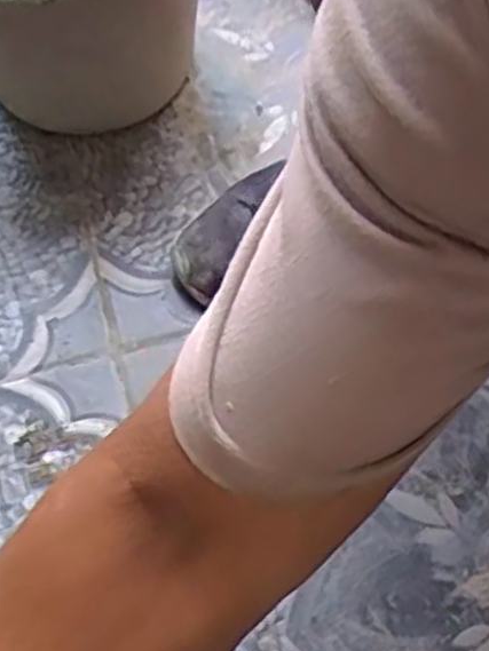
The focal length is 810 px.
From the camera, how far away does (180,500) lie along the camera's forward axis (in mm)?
280

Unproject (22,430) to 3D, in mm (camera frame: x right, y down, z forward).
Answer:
(-174, 84, 640)

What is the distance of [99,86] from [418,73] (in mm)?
570

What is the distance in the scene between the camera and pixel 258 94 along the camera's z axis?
2.651 ft

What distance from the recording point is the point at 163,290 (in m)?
0.703

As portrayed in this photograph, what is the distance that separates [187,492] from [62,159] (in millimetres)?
555

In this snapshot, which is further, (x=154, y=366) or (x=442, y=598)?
(x=154, y=366)

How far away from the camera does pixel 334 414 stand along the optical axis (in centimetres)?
23.8

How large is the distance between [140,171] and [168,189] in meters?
0.035

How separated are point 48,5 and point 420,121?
0.479 meters

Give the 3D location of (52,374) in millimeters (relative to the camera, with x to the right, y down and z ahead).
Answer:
(-156, 41, 663)

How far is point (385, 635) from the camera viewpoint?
557mm

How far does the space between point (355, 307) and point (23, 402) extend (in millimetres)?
479

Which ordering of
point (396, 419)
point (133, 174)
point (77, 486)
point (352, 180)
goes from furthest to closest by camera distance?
point (133, 174) → point (77, 486) → point (396, 419) → point (352, 180)

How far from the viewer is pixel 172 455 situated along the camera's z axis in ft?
0.905

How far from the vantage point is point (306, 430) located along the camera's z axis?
0.242m

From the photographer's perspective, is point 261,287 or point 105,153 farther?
point 105,153

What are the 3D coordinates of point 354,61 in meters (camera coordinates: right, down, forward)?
(0.027, -0.064, 0.203)

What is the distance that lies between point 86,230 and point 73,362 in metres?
0.128

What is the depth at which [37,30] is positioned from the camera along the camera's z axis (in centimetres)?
61.3

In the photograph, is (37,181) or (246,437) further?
(37,181)

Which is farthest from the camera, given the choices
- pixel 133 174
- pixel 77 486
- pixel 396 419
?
pixel 133 174

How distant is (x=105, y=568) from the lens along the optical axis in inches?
11.49
